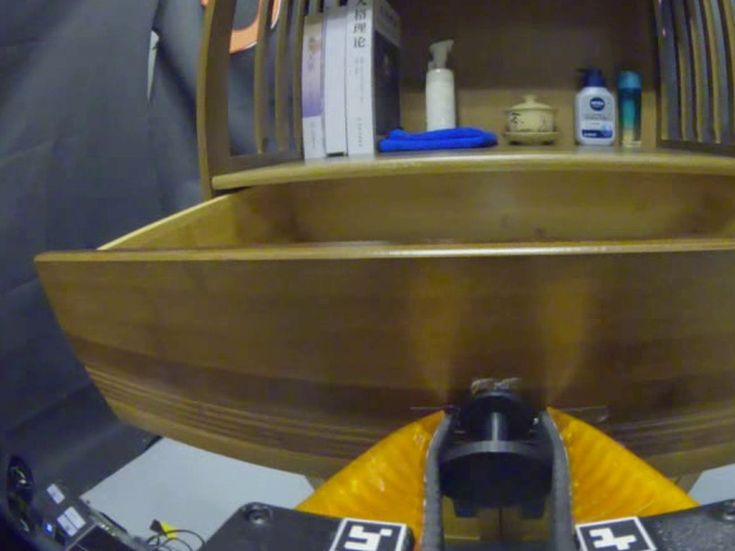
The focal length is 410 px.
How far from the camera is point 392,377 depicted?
0.477 feet

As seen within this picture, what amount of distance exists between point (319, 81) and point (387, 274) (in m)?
0.456

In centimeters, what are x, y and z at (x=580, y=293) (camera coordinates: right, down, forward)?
(6.5, 0.7, 11.2)

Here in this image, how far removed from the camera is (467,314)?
12.6 cm

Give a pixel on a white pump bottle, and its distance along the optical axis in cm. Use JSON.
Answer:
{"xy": [440, 87], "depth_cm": 52.5}

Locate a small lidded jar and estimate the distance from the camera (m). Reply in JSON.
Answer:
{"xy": [528, 120], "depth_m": 0.478}

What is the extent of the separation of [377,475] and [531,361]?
6.8cm

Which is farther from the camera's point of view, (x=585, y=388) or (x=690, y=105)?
(x=690, y=105)

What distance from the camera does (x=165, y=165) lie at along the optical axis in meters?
1.042

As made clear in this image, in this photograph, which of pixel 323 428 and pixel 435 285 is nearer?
pixel 435 285

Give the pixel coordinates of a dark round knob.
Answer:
(494, 444)

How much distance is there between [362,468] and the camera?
0.107 metres

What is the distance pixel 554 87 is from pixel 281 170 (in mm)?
444

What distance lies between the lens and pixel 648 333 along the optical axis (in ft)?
0.362

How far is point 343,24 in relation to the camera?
43.2 centimetres

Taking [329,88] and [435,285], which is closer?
[435,285]

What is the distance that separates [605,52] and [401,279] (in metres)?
0.610

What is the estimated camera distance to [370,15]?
0.415 metres

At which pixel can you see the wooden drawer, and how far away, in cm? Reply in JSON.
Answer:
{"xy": [499, 323], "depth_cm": 12.4}

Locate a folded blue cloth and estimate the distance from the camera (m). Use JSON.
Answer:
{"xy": [438, 138], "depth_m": 0.471}

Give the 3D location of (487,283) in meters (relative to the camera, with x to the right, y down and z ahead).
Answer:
(0.036, 0.003, 0.120)

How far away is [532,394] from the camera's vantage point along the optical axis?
13.2 cm
